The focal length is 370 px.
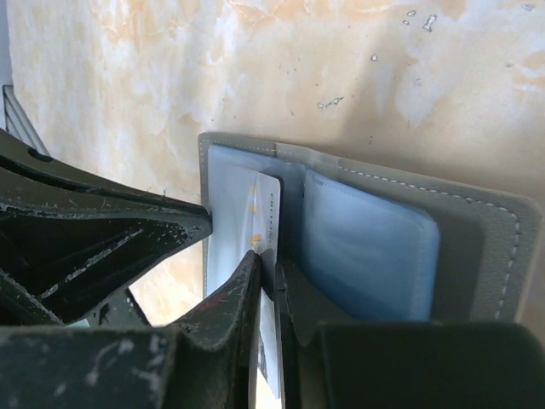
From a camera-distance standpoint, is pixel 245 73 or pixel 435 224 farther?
pixel 245 73

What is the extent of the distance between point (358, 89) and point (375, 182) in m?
0.032

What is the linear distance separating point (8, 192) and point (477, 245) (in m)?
0.148

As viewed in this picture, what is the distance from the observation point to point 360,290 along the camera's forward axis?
110 mm

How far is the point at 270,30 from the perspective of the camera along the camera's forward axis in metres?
0.147

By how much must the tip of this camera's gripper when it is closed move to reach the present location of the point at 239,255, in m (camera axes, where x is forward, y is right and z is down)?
(0.013, -0.014, 0.001)

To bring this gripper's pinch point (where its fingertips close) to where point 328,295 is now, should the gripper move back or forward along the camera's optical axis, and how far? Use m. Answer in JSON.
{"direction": "back", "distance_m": 0.029}

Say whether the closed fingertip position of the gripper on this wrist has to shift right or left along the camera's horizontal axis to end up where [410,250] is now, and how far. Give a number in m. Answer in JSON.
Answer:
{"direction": "right", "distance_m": 0.037}

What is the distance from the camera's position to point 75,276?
6.32 inches

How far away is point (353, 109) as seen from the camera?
125mm

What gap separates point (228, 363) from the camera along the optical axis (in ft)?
0.228

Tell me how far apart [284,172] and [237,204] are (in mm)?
31

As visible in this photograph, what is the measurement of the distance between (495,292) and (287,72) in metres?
0.104

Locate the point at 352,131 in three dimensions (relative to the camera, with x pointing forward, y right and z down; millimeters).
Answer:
(127, 28, -25)

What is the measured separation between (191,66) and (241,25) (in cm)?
4.4

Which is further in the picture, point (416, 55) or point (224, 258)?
point (224, 258)

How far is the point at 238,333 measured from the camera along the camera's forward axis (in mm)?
82

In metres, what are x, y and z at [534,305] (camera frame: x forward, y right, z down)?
(0.095, 0.069, 0.027)

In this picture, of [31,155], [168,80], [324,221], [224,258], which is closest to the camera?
[324,221]

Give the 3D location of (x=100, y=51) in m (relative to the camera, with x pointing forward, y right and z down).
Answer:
(0.276, -0.128, -0.114)

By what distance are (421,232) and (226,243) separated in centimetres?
10.1

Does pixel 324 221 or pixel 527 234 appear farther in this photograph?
pixel 324 221

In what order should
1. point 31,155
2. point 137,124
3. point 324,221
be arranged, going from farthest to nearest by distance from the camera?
point 137,124 > point 31,155 > point 324,221

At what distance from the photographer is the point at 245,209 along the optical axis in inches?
6.10

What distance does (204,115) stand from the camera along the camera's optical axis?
0.190m

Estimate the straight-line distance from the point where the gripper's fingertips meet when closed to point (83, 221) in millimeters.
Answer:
78

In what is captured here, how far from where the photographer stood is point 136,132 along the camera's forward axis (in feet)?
0.831
